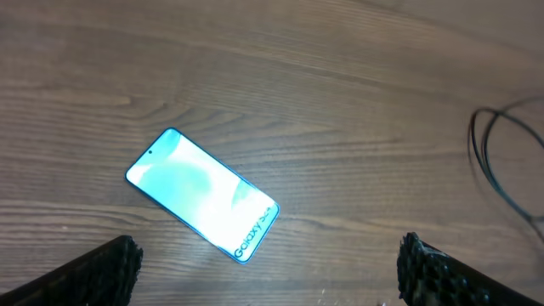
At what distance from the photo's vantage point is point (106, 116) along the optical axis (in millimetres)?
299

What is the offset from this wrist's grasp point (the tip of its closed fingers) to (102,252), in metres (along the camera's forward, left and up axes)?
(-0.017, 0.048, 0.006)

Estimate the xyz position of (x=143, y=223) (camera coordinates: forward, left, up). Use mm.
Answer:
(279, 131, -71)

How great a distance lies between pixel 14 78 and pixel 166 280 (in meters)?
0.26

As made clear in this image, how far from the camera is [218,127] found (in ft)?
1.09

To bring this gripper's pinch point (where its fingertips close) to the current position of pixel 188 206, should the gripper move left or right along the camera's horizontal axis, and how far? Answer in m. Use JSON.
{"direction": "left", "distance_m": 0.087}

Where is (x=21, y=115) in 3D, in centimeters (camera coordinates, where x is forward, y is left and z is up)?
(27.5, 25.3, 3.9)

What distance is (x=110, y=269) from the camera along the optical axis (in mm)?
80

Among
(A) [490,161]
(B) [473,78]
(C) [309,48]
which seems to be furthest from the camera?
(B) [473,78]

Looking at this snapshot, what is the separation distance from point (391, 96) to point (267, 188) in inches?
10.09

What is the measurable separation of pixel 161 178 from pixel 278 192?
13.1 centimetres

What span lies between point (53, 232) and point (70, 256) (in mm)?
27

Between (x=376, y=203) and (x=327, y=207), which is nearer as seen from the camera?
(x=327, y=207)

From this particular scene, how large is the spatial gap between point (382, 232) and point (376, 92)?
21.0 centimetres

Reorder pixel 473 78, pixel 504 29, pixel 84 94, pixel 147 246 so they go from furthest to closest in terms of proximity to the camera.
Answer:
pixel 504 29, pixel 473 78, pixel 84 94, pixel 147 246

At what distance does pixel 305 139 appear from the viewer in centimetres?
36.3

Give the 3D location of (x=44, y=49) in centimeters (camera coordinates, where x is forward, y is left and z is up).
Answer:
(30.0, 25.1, 11.4)

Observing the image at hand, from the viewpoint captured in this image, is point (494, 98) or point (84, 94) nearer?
point (84, 94)

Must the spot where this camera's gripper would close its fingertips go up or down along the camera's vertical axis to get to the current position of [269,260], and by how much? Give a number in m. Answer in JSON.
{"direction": "down", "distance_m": 0.084}

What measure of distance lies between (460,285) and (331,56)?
0.40 m

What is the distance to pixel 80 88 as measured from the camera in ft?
0.98

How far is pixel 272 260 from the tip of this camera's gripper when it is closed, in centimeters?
22.6

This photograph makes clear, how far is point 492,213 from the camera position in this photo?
0.42 m

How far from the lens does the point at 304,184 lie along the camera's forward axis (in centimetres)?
34.4

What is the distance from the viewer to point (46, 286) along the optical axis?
6.0cm

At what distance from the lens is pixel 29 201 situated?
256mm

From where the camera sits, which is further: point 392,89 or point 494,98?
point 494,98
